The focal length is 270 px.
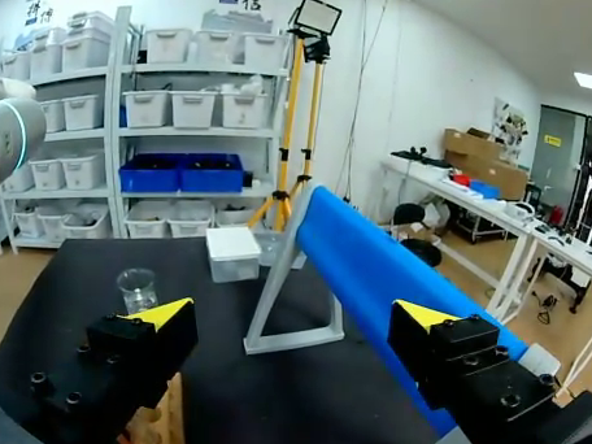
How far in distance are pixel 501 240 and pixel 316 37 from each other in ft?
10.455

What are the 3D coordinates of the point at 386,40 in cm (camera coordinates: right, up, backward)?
(91.7, 181.0, -221.2)

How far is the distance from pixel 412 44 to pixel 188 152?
99.69 inches

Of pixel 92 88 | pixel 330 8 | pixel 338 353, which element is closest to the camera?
pixel 338 353

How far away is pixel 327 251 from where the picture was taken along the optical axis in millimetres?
255

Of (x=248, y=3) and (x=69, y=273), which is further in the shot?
(x=248, y=3)

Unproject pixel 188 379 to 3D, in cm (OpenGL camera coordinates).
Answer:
(-15.2, -22.7, -32.3)

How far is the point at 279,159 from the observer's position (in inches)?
70.23

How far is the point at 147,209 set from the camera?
1.927 metres

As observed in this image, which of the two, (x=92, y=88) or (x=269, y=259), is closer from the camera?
(x=269, y=259)

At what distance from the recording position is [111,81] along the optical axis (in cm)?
126.9

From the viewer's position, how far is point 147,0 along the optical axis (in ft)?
4.740

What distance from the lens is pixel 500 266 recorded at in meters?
2.211

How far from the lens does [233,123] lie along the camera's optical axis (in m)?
1.629

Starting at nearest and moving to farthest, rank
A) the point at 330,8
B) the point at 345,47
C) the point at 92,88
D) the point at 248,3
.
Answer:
the point at 330,8 → the point at 92,88 → the point at 248,3 → the point at 345,47

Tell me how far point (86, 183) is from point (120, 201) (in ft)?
0.983

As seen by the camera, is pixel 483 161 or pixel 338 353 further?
pixel 483 161

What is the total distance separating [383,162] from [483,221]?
1565mm

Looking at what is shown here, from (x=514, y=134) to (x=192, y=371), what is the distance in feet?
16.357

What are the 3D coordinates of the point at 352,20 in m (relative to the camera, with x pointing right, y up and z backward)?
(0.540, 1.897, -2.036)

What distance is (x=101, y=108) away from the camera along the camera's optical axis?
1441mm

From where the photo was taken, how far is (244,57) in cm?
157.5
